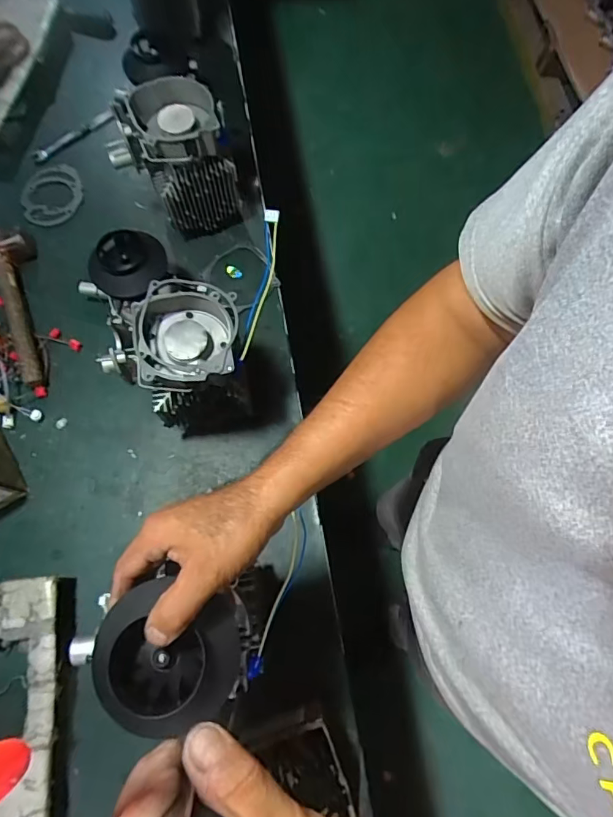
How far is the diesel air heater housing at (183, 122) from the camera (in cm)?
76.1
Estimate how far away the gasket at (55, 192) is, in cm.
87.1
